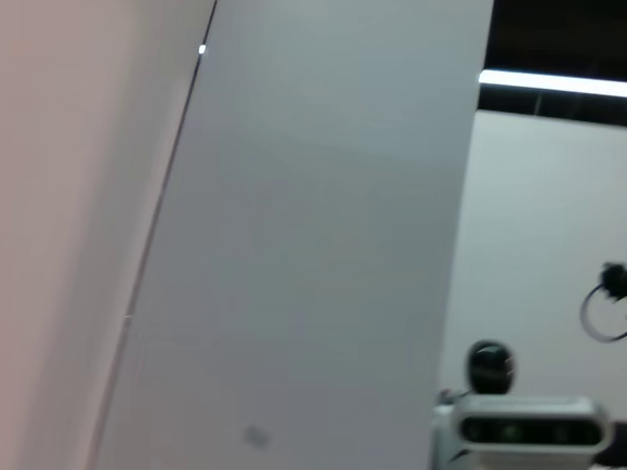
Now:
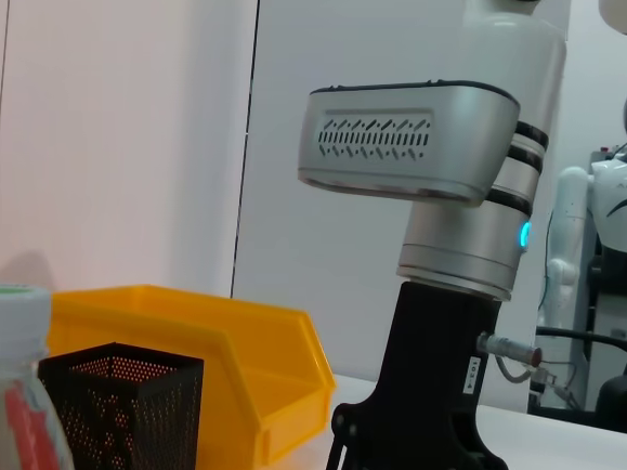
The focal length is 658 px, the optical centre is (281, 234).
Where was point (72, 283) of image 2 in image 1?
out of view
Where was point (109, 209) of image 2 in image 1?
out of view
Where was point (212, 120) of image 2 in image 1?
[78, 348]
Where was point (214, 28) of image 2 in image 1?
[102, 253]
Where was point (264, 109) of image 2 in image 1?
[138, 340]
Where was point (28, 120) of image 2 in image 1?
out of view
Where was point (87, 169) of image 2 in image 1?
out of view
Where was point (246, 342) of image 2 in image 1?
out of view
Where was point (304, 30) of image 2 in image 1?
[195, 268]
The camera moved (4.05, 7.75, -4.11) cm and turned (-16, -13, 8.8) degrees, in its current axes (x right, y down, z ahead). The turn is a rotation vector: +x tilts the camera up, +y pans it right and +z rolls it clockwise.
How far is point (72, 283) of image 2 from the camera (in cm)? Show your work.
Match in image 1: out of view, so can't triangulate
Depth ≈ 66.0 cm
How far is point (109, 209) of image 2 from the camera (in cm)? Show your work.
Match in image 1: out of view, so can't triangulate
Depth ≈ 69.6 cm
